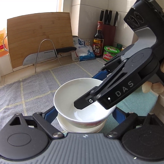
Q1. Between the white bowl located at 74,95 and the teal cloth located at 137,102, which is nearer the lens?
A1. the white bowl

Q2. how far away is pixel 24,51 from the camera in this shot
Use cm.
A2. around 36.1 cm

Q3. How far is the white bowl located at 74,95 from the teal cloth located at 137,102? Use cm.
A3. around 24.9 cm

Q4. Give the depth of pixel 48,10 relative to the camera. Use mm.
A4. around 497 mm

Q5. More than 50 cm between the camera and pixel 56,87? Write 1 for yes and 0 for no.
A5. 0

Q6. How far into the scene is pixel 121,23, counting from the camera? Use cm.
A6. around 52.1 cm

